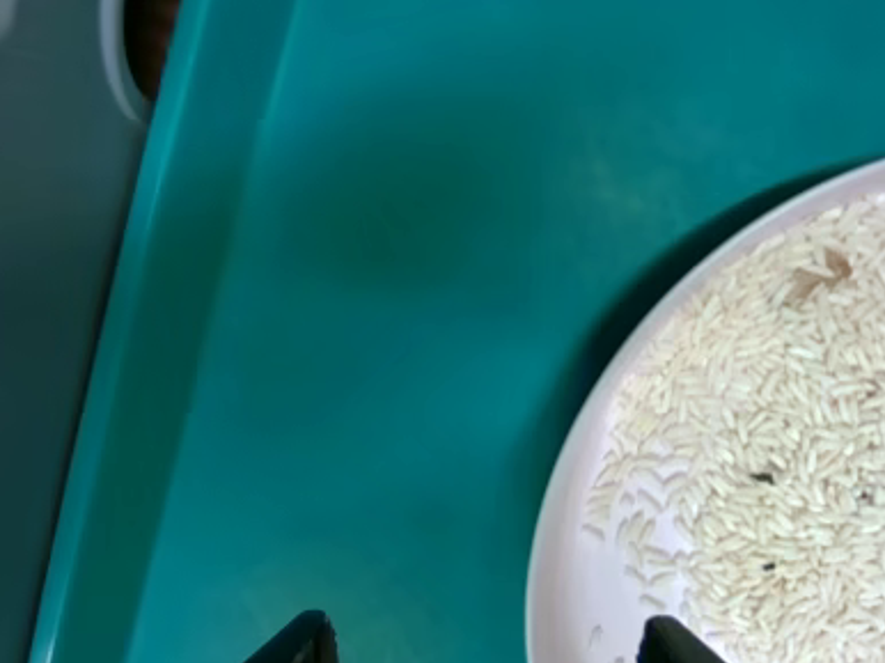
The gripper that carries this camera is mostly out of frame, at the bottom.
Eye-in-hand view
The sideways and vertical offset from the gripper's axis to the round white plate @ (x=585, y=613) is 2.3 cm right and 4.7 cm down.
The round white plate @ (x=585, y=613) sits 8.0 cm from the gripper's fingertips.
